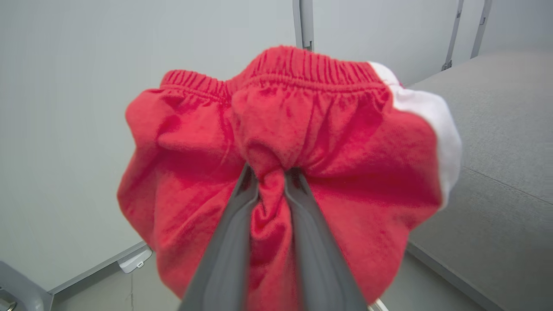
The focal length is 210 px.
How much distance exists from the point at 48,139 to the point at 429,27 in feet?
5.171

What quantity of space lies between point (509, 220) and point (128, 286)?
914 millimetres

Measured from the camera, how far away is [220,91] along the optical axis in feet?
0.399

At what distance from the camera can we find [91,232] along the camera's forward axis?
1.869 feet

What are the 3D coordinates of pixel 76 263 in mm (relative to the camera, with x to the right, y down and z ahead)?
(-581, 335, 576)

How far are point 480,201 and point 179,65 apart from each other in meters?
0.685

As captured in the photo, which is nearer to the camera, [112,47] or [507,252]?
[507,252]

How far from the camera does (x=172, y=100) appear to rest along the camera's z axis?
10.9cm

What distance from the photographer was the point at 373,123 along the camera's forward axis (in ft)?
0.283

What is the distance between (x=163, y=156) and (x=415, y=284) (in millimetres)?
658

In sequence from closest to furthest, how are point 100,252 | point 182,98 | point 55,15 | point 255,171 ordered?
point 255,171 < point 182,98 < point 55,15 < point 100,252

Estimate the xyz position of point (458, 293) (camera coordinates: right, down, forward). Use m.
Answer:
(0.420, 0.336, 0.461)

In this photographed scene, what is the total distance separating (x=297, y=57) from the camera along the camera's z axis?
0.293 ft

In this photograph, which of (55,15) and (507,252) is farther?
(55,15)

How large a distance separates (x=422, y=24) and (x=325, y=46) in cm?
66.7

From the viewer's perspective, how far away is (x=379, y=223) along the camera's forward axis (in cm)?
8.8

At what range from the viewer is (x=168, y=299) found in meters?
0.566

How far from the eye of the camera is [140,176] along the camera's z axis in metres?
0.111

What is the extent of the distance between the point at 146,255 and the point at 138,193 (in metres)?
0.752

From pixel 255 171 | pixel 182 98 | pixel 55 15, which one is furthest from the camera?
pixel 55 15

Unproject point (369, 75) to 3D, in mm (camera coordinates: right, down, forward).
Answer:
(41, -32, 93)

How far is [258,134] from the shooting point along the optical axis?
0.255 ft

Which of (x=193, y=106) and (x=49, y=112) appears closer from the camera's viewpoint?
(x=193, y=106)
